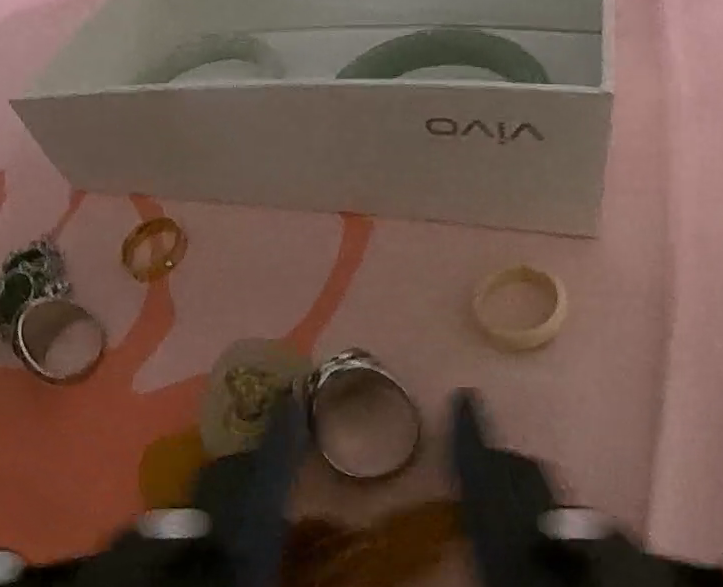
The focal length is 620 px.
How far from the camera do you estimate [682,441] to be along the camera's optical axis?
114 millimetres

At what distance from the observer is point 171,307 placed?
6.67 inches

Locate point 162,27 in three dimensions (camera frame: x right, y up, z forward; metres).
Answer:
(-0.087, 0.114, 0.237)

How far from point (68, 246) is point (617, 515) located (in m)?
0.186

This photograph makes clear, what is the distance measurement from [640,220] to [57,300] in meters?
0.170

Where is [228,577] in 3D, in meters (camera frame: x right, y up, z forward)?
(-0.018, -0.038, 0.075)

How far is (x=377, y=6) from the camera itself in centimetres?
21.2

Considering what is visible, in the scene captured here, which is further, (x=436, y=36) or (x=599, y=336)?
(x=436, y=36)

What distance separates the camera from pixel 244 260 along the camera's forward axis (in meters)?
0.173

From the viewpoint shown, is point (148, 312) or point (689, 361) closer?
point (689, 361)

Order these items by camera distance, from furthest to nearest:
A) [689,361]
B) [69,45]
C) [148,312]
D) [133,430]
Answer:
[69,45] > [148,312] > [133,430] > [689,361]

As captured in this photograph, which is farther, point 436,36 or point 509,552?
point 436,36

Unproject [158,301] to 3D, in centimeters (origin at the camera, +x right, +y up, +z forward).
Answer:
(-5.9, -0.3, 17.3)

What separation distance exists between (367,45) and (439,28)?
3.2 cm

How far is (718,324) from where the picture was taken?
0.125m

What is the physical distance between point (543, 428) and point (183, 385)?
0.090 m

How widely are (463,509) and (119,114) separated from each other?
143 mm

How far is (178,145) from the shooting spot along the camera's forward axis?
169 mm

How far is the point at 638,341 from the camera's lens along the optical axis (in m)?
0.129

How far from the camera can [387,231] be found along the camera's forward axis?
0.544 ft

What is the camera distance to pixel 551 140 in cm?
12.6

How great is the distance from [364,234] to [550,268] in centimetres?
5.1

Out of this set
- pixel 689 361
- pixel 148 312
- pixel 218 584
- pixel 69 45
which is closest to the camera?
pixel 218 584
